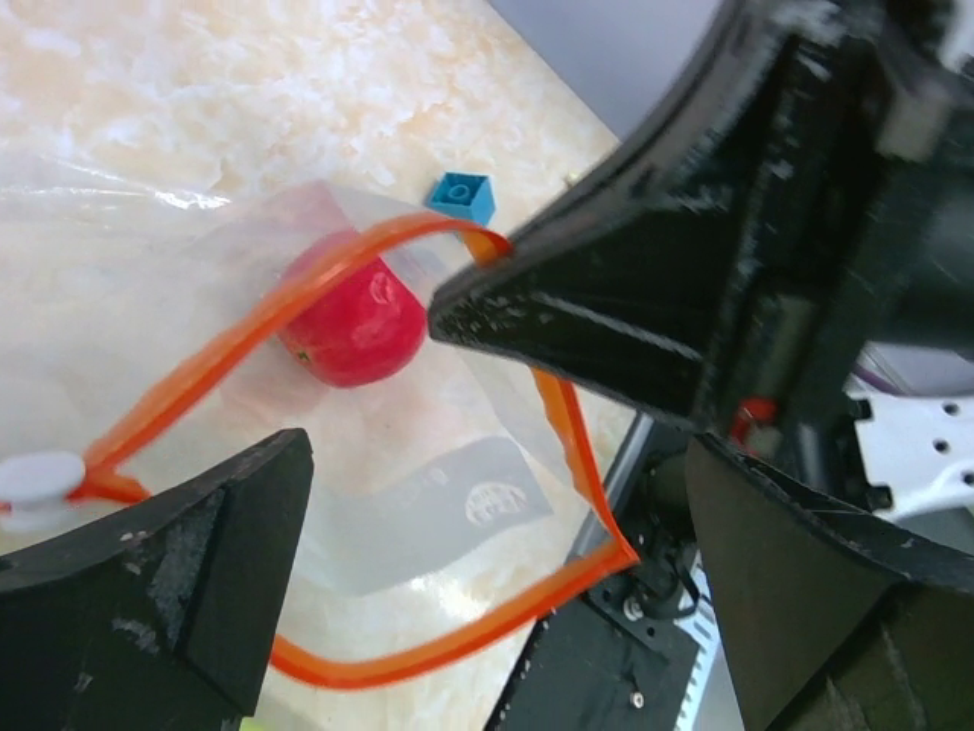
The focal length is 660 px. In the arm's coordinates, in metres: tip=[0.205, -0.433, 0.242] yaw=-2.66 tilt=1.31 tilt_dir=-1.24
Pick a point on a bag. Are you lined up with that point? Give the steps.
Bag: pixel (113, 290)
Spot straight below the gripper: (274, 556)
Gap right in the picture ≈ -0.098 m
Gap up in the picture ≈ 0.122 m
Picture right, in the arm's axes = (cos(yaw), sin(yaw)) = (cos(-2.66), sin(-2.66)) = (-0.886, -0.463)
Picture up, in the arm's axes = (-sin(yaw), cos(yaw)) = (0.463, -0.886)
Move = gap right * picture right + gap up * picture up = -0.098 * (-0.886, -0.463) + 0.122 * (0.463, -0.886) = (0.143, -0.063) m
New position = tip + move = (0.205, -0.433) + (0.143, -0.063) = (0.348, -0.496) m
Length of the move = sqrt(0.143^2 + (-0.063)^2) = 0.156 m
Lined up (within 0.02 m)? 0.156 >= 0.02, so no
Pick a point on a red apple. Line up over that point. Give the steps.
Red apple: pixel (355, 335)
Spot straight below the gripper: (274, 556)
Gap right in the picture ≈ 0.009 m
Gap up in the picture ≈ 0.095 m
Picture right, in the arm's axes = (cos(yaw), sin(yaw)) = (cos(-2.66), sin(-2.66)) = (-0.886, -0.463)
Picture up, in the arm's axes = (-sin(yaw), cos(yaw)) = (0.463, -0.886)
Move = gap right * picture right + gap up * picture up = 0.009 * (-0.886, -0.463) + 0.095 * (0.463, -0.886) = (0.036, -0.088) m
New position = tip + move = (0.205, -0.433) + (0.036, -0.088) = (0.241, -0.521) m
Length of the move = sqrt(0.036^2 + (-0.088)^2) = 0.095 m
Already lined up (within 0.02 m)? 0.095 >= 0.02, so no
